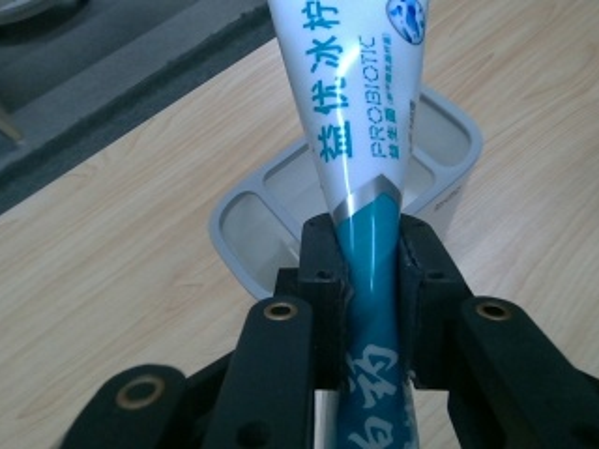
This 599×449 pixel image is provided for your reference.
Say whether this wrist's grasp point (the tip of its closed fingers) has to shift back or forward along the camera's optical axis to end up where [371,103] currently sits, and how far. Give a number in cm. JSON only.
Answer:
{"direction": "back", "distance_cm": 2.6}

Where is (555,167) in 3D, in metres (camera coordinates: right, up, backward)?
(0.209, 0.047, -0.320)

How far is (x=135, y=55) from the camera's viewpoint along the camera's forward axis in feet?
4.736

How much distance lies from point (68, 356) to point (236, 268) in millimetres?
197

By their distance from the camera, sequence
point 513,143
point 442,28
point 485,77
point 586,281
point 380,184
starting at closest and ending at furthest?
1. point 380,184
2. point 586,281
3. point 513,143
4. point 485,77
5. point 442,28

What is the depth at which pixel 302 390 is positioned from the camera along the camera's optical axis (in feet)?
0.174

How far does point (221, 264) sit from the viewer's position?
0.332 metres

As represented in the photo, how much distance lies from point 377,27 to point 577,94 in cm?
35.6

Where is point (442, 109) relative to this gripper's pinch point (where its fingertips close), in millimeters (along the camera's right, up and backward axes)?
(66, 73, -114)

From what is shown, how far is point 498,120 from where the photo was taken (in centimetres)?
34.9

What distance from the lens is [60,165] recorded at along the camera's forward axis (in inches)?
49.91

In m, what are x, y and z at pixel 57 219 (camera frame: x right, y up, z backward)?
(-0.220, 0.004, -0.380)

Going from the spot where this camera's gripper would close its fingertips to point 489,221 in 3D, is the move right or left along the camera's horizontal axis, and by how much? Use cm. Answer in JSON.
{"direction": "right", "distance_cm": 13.3}

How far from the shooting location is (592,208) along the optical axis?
300mm

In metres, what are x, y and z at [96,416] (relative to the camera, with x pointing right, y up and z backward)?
(-0.026, -0.025, -0.054)

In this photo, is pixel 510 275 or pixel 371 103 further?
pixel 510 275

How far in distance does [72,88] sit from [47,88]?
0.093 metres

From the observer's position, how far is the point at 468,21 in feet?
1.342

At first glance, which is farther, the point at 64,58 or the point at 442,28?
the point at 64,58

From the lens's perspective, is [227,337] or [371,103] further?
[227,337]

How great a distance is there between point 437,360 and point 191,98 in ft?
1.319

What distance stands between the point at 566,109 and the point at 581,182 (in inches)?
2.96

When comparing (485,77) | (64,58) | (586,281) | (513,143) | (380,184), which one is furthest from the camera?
(64,58)

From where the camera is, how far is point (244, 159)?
0.375 meters

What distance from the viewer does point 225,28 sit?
143.5cm

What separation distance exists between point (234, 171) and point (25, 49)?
1.638m

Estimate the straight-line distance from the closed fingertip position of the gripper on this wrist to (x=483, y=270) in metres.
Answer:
0.219
